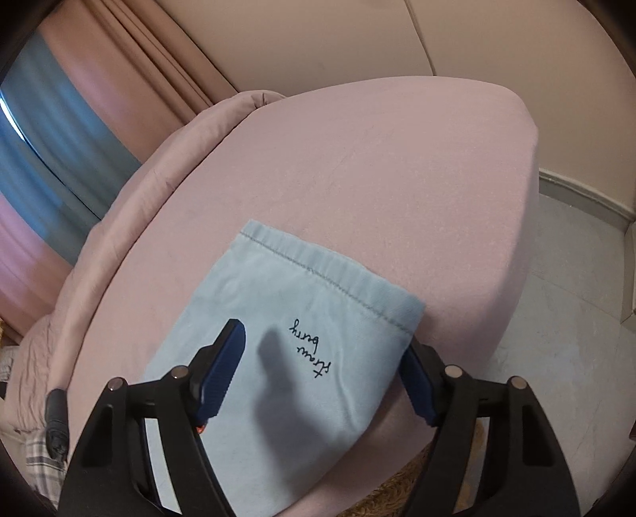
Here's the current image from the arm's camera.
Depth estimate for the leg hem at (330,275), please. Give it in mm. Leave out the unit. 128
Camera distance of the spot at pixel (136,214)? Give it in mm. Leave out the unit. 503
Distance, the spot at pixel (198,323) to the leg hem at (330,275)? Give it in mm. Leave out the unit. 115
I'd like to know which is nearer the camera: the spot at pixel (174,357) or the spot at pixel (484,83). spot at pixel (174,357)
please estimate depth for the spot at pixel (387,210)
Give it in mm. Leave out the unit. 151
